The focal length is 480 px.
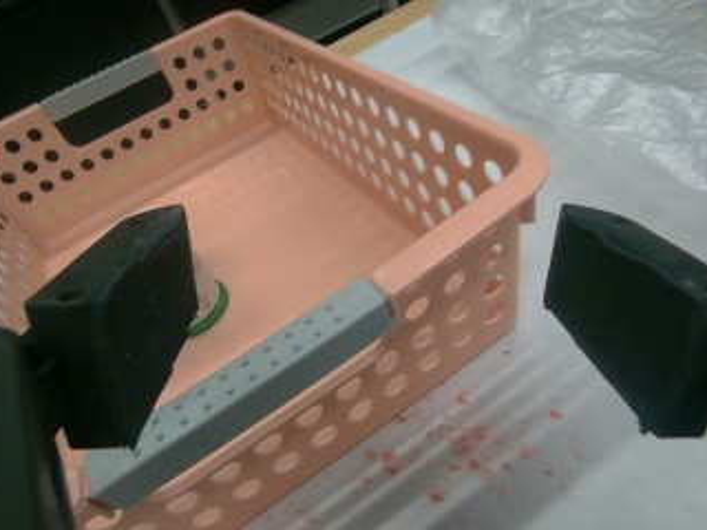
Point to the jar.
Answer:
(206, 303)

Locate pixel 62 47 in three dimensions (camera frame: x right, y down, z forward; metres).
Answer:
(-0.863, -0.647, 1.403)

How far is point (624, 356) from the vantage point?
8.2cm

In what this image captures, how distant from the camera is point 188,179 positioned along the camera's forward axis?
13.74 inches

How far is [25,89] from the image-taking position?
57.42 inches

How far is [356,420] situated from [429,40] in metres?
0.348

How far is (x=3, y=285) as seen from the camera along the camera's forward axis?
257mm

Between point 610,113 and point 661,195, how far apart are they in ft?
0.246

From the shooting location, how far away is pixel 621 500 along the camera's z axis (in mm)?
147

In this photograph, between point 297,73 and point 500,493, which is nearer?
point 500,493

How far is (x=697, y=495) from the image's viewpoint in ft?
0.468

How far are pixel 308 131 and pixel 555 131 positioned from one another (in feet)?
0.494

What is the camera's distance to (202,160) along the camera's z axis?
1.182ft

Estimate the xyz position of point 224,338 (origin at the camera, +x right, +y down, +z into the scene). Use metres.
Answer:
(-0.063, 0.036, 0.234)

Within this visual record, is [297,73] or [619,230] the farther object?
[297,73]

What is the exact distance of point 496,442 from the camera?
0.168m

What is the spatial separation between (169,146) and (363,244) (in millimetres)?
185

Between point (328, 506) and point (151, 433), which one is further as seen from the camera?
point (328, 506)
